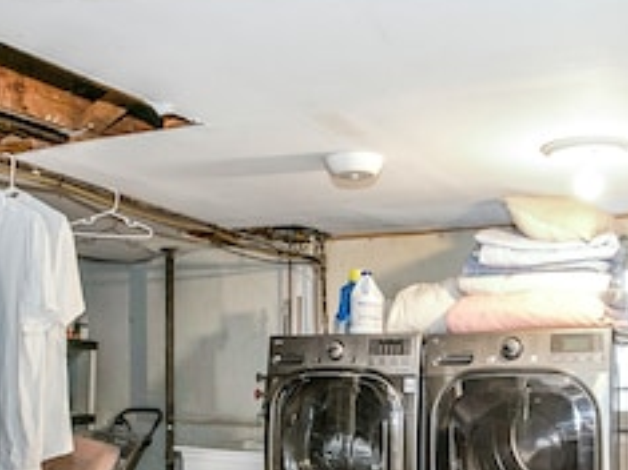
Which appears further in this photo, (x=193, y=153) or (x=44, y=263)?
(x=193, y=153)

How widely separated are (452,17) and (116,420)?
166 inches

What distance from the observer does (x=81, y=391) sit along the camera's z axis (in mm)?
5729

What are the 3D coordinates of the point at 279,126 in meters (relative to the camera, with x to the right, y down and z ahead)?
(-0.11, -0.36, 2.86)

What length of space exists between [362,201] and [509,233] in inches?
29.7

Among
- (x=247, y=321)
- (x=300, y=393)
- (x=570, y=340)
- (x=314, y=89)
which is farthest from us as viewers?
(x=247, y=321)

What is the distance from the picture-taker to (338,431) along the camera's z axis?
3688 mm

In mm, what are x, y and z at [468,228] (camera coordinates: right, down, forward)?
(897, -23, 4543)

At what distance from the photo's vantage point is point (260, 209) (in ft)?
13.7

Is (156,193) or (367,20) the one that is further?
(156,193)

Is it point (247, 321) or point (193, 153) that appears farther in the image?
point (247, 321)

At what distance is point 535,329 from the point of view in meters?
3.21

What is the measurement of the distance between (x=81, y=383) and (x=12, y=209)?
11.0 feet

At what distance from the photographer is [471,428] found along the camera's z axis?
334cm

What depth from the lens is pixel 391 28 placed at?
2.04 meters

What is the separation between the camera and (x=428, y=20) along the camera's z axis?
1.98 metres

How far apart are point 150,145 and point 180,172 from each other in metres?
0.40

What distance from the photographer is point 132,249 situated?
5.27 meters

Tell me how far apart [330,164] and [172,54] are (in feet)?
3.34

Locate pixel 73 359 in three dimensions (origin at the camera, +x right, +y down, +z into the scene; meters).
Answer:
(-1.70, 0.91, 5.75)

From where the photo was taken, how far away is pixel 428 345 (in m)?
3.45

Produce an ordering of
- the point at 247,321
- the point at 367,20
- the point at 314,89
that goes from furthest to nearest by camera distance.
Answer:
the point at 247,321, the point at 314,89, the point at 367,20

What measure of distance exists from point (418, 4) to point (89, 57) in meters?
0.95
